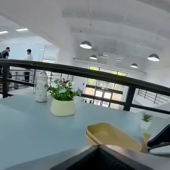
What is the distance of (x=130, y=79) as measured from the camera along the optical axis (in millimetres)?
768

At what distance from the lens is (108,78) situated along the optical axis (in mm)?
787

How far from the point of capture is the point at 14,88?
10.381 ft

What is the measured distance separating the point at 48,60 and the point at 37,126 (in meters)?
5.79

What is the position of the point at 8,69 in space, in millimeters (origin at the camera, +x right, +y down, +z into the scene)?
(-913, -206, 1032)

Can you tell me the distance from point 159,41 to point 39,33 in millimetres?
5153

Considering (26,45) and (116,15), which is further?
(26,45)

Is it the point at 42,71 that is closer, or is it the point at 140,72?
the point at 42,71

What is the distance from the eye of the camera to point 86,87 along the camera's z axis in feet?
20.30

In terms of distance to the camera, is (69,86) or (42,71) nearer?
(69,86)

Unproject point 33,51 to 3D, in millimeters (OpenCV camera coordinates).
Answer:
(-2841, -1923, 5175)

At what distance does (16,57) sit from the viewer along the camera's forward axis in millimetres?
4690

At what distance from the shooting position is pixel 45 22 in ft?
11.23

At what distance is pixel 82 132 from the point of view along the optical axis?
352 millimetres

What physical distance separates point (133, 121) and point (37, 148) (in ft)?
1.70

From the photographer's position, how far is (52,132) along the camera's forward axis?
32.9 centimetres

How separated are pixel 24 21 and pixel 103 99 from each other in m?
3.51
